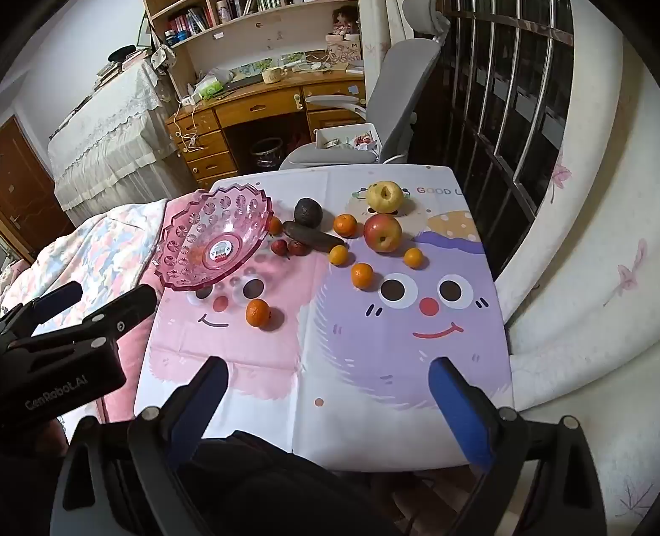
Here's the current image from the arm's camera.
**Question:** Find the distance between the spot at pixel x=406, y=197 and the spot at pixel x=226, y=85. (in cm)
**Answer:** Approx. 147.3 centimetres

**Question:** How far off is the spot at pixel x=453, y=374 from whoever took this picture (cm)?
**Answer:** Approx. 9.6 centimetres

**Question:** What's the depth of the spot at pixel x=513, y=227 in this frame (cm)?
**Answer:** Approx. 48.9 centimetres

**Question:** Is the spot at pixel x=508, y=244 at less than 100 centimetres from the camera? Reply YES or NO.
**Answer:** YES

**Question:** camera to the spot at pixel x=226, y=85 longer than camera to the spot at pixel x=335, y=75? Reply YES or NO.
**Answer:** YES

